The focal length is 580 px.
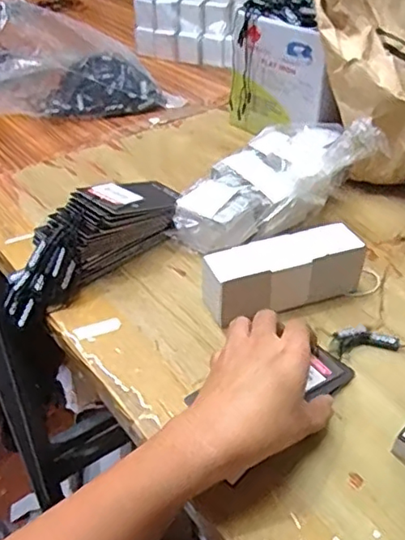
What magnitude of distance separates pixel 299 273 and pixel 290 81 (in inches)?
10.93

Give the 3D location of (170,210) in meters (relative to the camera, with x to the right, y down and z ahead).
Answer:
(-0.029, -0.053, 0.510)

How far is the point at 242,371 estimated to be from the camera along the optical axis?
1.085 ft

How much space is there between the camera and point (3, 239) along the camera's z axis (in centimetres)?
52.7

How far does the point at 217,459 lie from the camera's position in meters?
0.296

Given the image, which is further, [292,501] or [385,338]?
[385,338]

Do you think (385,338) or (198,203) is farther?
(198,203)

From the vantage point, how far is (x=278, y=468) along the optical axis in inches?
13.81

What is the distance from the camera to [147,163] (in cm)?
64.7

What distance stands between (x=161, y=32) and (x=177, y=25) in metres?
0.031

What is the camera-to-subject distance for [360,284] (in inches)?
18.88

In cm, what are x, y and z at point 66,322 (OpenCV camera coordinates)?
(-10.5, 4.1, 44.2)

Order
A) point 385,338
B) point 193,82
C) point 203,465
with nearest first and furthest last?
point 203,465
point 385,338
point 193,82

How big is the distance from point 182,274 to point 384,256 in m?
0.179

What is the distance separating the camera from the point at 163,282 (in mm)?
480

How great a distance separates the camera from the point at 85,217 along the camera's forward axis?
456 millimetres

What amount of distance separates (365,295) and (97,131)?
40.5 cm

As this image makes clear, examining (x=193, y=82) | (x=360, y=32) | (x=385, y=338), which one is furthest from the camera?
(x=193, y=82)

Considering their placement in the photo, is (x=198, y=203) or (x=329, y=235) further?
(x=198, y=203)

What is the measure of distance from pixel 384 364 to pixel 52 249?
0.859 ft

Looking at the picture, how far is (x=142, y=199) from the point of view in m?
0.497

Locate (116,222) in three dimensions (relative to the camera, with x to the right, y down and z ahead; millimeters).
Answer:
(-69, -38, 461)

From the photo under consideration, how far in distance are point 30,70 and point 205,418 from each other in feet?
2.012
